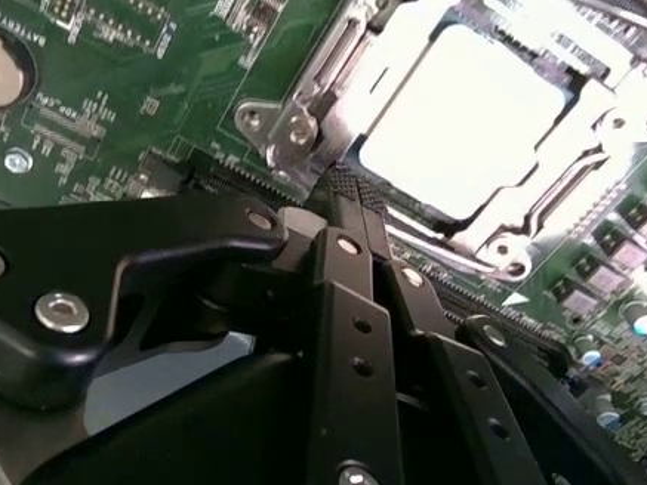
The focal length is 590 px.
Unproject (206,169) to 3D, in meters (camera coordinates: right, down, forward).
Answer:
(-0.033, -0.021, 0.164)

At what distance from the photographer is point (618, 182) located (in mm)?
171

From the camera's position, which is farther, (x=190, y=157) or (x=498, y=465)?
(x=190, y=157)

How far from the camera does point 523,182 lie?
6.47 inches

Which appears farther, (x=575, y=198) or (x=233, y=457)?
(x=575, y=198)

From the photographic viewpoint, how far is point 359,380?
7.9 centimetres

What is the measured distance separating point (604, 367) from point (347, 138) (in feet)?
0.418

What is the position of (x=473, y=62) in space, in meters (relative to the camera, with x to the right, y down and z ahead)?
(0.036, -0.044, 0.145)

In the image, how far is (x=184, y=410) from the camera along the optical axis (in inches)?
2.78

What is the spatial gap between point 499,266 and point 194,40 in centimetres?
11.0

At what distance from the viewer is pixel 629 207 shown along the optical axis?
0.176 meters

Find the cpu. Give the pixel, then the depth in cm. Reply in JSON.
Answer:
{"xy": [467, 120], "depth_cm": 15.3}

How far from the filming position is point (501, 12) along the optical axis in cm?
14.3

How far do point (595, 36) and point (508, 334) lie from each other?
81mm

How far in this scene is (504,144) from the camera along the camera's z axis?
0.515 ft

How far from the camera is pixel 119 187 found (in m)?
0.171

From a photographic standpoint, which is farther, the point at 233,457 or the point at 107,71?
the point at 107,71

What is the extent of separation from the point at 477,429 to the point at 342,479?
0.026 meters
